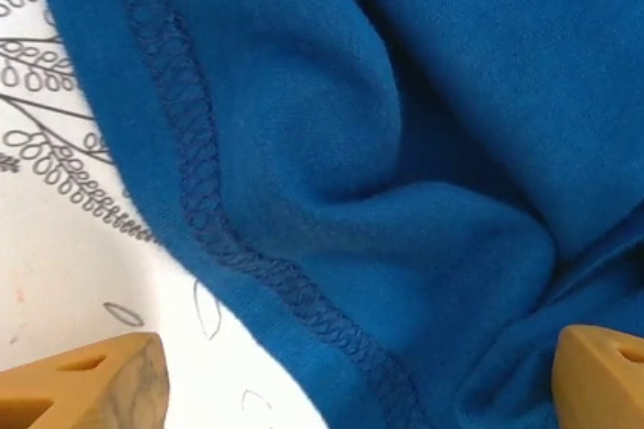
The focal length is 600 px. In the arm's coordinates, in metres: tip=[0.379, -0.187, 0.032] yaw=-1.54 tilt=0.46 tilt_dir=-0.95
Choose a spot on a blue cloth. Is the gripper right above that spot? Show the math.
Blue cloth: at (457, 61)
Going straight down, the gripper lands at: (337, 329)
Offset right in the picture ~ 0.016 m
Offset up in the picture ~ 0.046 m
Picture right, in the arm's axes = (cos(yaw), sin(yaw)) = (cos(-1.54), sin(-1.54)) = (0.031, -1.000)
Picture up, in the arm's axes = (-sin(yaw), cos(yaw)) = (1.000, 0.031)
Move = offset right * picture right + offset up * picture up = 0.016 * (0.031, -1.000) + 0.046 * (1.000, 0.031) = (0.046, -0.015) m
Goal = tip + move = (0.379, -0.187) + (0.046, -0.015) = (0.425, -0.202) m
Distance to move = sqrt(0.046**2 + (-0.015)**2) = 0.048 m
Lined up (within 0.02 m)? 0.048 >= 0.02, so no
